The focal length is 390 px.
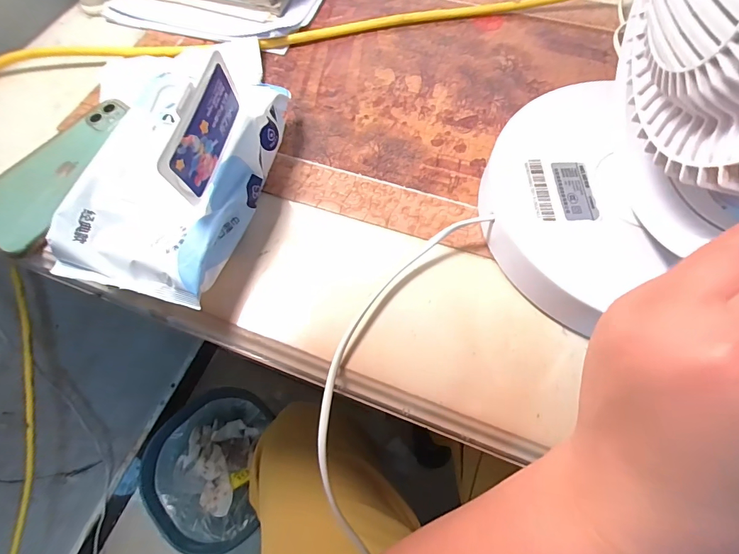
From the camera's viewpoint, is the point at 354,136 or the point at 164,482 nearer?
the point at 354,136

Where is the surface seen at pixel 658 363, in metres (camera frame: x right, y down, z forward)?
(0.082, 0.025, 0.112)

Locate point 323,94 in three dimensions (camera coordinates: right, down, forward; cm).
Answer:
(-4.3, -16.9, 36.4)

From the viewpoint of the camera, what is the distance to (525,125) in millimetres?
296

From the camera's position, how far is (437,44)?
39.2 cm

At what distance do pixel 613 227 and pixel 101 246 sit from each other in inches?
13.44

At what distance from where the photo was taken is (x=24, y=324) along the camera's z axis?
51.5cm

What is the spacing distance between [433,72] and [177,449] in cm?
75.4

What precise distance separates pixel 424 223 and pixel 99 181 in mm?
235

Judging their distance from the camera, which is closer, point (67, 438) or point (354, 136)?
point (354, 136)

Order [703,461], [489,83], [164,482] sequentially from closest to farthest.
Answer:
[703,461], [489,83], [164,482]

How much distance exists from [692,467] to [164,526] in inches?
31.37

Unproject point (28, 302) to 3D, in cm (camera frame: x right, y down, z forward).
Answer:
(-45.6, 3.5, 52.5)

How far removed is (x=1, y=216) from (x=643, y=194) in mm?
475

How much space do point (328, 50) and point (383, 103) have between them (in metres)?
0.095

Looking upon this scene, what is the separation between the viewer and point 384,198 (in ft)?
1.029

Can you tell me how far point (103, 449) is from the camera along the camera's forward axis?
2.521ft

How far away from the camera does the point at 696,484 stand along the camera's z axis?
0.110m

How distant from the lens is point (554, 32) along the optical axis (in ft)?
1.315

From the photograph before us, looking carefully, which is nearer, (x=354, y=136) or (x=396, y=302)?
(x=396, y=302)

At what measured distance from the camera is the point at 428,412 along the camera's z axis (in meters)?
0.247

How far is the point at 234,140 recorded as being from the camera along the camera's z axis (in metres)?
0.278

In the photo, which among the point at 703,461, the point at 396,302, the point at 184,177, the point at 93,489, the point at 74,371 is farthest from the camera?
the point at 93,489
